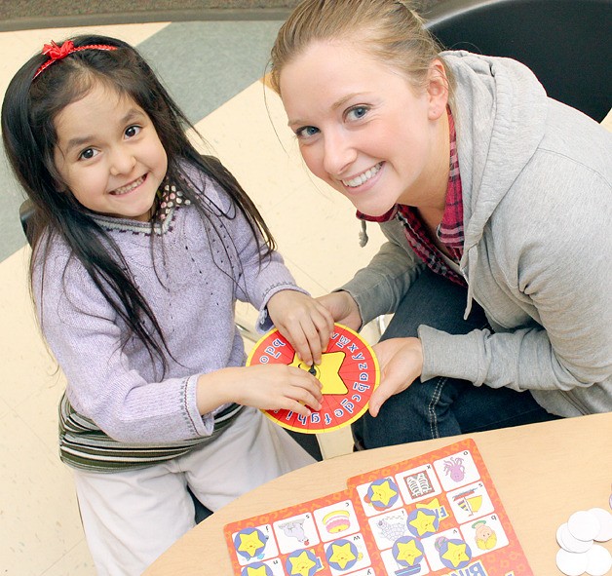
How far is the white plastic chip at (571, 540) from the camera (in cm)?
90.5
